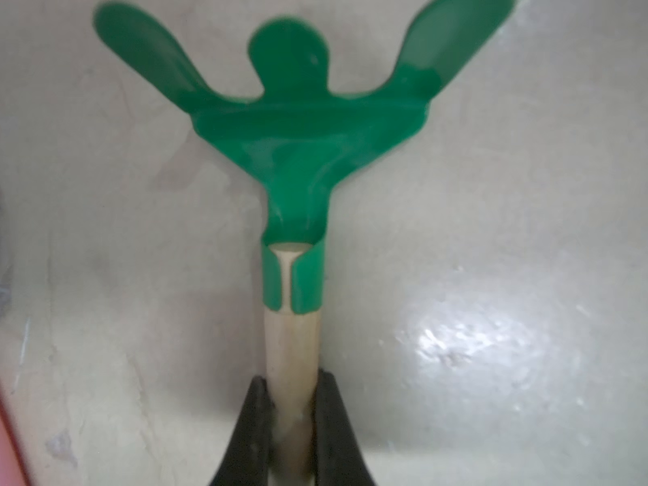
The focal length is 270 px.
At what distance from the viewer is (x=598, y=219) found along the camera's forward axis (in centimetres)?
8.1

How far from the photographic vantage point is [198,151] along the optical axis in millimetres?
87

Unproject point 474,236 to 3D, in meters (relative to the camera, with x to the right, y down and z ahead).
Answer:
(0.042, -0.002, 0.084)

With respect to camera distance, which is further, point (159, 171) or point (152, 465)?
point (152, 465)

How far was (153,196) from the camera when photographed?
3.56 inches

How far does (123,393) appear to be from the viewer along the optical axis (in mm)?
105

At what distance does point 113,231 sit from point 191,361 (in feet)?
0.18

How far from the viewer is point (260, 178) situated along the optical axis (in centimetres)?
7.6

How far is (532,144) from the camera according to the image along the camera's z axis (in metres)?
0.08

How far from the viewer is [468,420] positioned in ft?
0.31

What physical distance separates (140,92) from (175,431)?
12.2cm

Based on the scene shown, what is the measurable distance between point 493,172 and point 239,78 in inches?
3.09

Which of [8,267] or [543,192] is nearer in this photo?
[543,192]

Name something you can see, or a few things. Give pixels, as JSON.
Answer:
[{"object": "green hand rake", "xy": [293, 139]}]

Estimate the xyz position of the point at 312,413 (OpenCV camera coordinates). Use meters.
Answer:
(-0.004, 0.048, 0.083)

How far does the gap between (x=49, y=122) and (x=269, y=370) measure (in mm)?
116

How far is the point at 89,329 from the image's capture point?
0.10m
